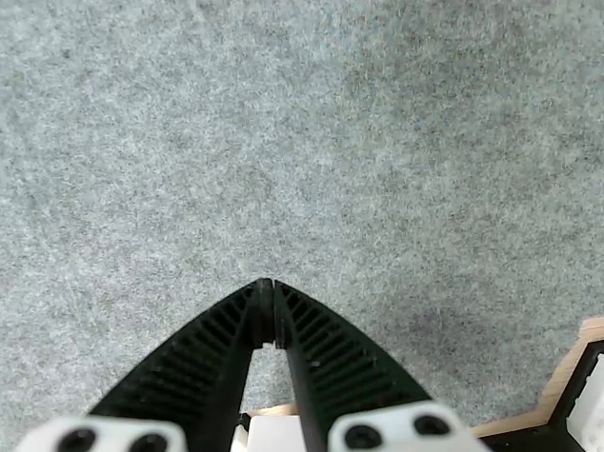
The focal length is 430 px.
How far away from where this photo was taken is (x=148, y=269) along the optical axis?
0.796ft

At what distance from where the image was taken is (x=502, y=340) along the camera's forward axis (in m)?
0.254

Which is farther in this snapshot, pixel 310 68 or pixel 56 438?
pixel 310 68

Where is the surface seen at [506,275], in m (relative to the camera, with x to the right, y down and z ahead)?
(0.113, 0.027, 0.246)

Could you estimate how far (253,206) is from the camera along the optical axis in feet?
0.774

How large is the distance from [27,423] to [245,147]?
218mm

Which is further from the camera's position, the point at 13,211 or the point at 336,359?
the point at 13,211

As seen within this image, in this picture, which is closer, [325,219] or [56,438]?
[56,438]

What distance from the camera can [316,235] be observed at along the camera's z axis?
0.240 m

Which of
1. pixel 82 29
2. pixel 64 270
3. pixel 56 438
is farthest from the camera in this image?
pixel 64 270

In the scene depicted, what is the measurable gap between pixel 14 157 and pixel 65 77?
51mm

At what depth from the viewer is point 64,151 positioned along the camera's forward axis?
0.227 m

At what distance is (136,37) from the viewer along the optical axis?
0.216 meters

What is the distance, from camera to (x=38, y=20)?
8.37 inches

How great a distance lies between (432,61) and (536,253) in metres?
0.119

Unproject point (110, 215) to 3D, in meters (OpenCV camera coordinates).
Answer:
(-0.105, -0.006, 0.235)

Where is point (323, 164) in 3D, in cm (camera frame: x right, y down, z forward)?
(1.1, -3.3, 23.1)

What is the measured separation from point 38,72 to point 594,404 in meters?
0.350

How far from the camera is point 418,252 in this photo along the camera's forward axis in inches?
9.56

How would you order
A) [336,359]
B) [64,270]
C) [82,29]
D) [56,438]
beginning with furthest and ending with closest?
[64,270], [82,29], [336,359], [56,438]

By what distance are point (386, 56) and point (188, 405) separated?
0.193 meters

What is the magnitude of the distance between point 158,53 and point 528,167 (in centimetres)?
20.0

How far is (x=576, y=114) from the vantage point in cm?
22.7
